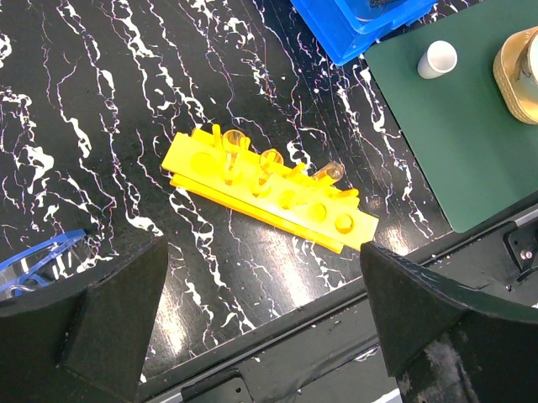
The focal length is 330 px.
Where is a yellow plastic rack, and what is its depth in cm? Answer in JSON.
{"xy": [213, 165], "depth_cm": 32.7}
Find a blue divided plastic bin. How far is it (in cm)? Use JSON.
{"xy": [346, 25], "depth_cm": 39.2}
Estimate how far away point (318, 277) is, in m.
0.424
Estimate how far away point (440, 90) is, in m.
0.484
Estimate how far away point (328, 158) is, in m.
0.445
